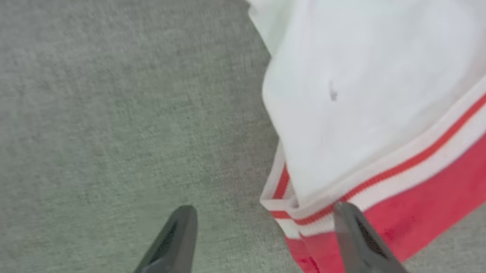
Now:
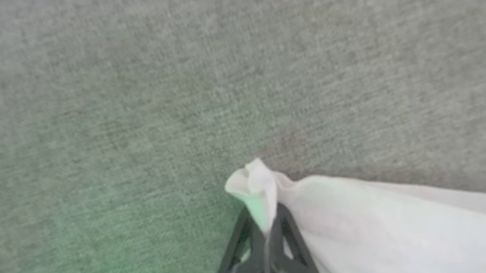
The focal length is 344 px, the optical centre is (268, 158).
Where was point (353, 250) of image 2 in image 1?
out of view
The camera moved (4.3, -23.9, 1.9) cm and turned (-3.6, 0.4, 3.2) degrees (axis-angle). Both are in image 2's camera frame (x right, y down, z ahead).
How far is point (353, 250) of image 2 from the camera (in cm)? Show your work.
In image 1: out of view, so can't triangulate
Estimated depth ≈ 9.5 cm
